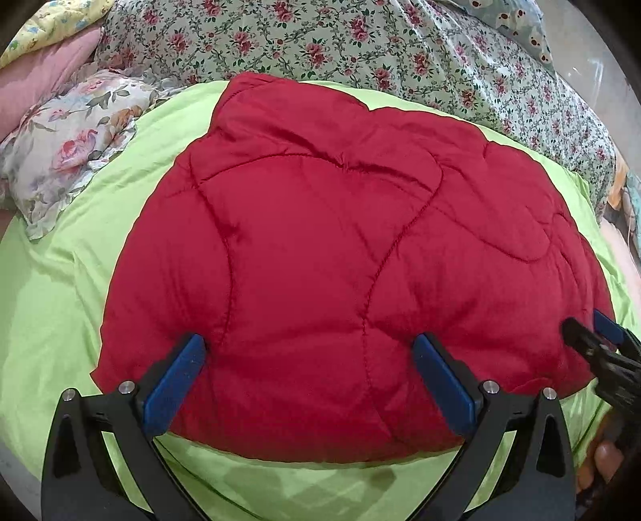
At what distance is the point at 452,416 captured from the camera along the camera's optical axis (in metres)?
0.061

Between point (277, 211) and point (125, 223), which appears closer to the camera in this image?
point (277, 211)

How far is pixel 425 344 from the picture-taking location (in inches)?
3.36

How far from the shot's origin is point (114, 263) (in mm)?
188

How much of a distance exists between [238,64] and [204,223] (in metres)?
0.473

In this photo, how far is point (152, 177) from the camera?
0.267m

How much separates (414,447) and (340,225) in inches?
4.45

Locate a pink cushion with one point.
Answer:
[36,83]

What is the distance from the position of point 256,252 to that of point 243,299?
0.021 meters

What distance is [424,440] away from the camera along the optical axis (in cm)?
8.3

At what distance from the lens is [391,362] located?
0.087 metres

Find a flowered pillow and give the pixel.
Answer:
(72, 140)

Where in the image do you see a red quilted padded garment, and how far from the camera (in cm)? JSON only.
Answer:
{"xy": [320, 256], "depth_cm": 10.3}

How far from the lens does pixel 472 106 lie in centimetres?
40.5

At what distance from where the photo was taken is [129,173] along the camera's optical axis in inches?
10.57

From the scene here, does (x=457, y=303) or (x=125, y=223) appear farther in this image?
(x=125, y=223)

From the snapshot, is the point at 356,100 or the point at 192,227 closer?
the point at 192,227

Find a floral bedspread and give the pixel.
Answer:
[360, 43]

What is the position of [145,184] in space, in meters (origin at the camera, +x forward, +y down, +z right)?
(0.259, -0.101, -0.212)

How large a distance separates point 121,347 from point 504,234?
217mm

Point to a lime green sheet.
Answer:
[64,304]

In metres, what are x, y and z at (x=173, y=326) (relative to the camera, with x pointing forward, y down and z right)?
(0.093, 0.027, -0.058)
